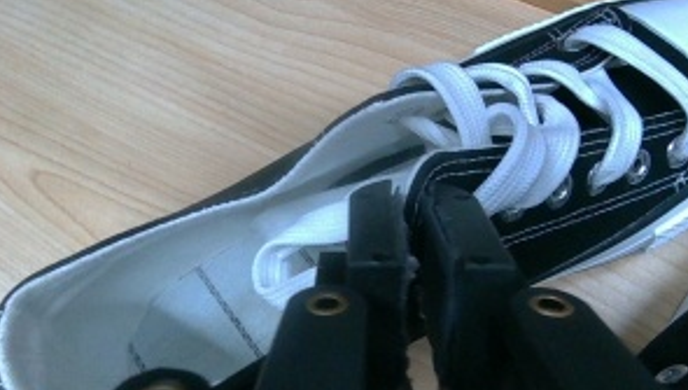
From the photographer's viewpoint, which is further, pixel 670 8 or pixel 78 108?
pixel 78 108

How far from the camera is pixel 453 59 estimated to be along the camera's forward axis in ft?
0.71

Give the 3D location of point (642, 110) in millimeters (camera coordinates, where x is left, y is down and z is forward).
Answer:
(-86, -24, 143)

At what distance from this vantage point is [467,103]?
11.5 centimetres

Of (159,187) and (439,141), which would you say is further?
(159,187)

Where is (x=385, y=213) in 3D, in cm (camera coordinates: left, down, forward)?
(-0.8, 0.4, 9.5)

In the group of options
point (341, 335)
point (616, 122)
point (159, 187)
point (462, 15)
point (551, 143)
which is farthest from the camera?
point (462, 15)

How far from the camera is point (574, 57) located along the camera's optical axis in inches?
5.80

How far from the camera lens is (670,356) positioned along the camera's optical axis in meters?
0.12

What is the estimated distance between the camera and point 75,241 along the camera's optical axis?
0.19 m

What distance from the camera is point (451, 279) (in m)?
0.08

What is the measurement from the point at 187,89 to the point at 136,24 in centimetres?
4.9

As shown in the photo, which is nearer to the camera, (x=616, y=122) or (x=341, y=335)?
(x=341, y=335)

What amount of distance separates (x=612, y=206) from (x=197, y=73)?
0.17m

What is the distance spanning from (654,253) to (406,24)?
0.14 m

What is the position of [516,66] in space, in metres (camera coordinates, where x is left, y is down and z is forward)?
(-0.047, -0.035, 0.136)

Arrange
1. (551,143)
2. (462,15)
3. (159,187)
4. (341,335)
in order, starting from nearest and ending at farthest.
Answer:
(341,335) < (551,143) < (159,187) < (462,15)

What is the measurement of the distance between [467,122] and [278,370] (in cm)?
7.6

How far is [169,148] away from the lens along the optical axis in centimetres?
20.6

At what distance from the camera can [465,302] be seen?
0.08 m

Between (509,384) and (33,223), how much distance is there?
7.39 inches

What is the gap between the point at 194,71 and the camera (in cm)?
22.2

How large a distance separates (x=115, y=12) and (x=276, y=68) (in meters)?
0.09
